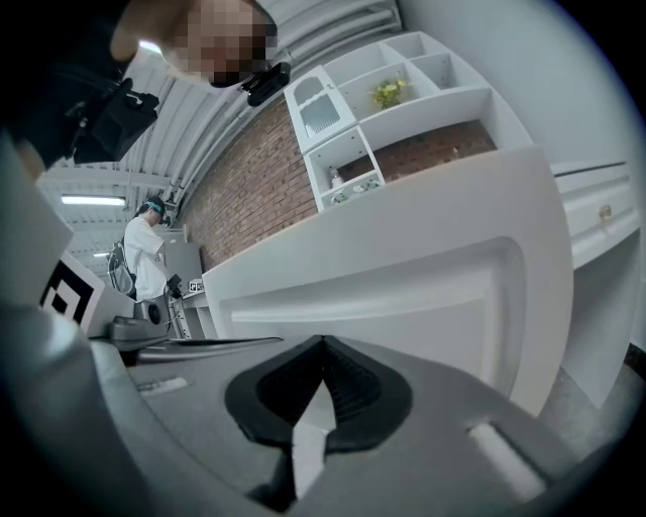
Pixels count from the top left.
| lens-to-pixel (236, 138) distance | 55.1 inches. |
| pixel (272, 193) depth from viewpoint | 46.0 inches. |
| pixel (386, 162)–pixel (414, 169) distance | 6.5 inches. |
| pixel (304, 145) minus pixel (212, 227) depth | -40.8 inches. |
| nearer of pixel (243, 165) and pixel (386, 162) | Pixel (386, 162). |
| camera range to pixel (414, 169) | 27.5 inches. |
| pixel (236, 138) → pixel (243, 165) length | 20.6 inches. |
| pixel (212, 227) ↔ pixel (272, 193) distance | 44.3 inches. |
